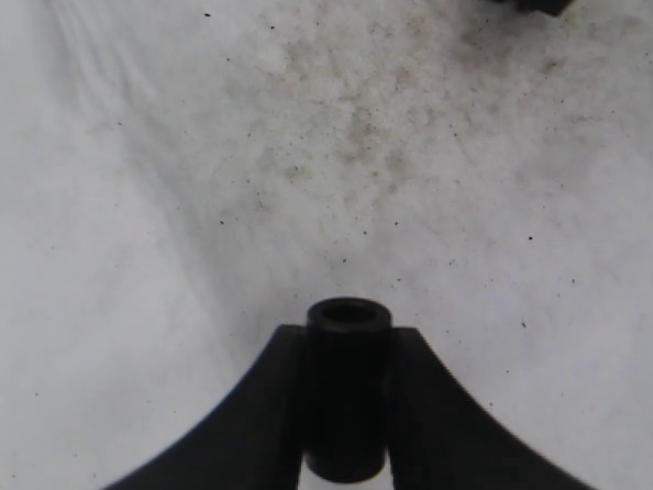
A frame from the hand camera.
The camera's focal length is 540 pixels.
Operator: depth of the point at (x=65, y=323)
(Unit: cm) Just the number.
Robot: 25.1
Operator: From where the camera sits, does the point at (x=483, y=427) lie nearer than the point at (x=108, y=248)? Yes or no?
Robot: yes
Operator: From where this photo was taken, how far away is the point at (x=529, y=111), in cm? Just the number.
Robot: 30.6
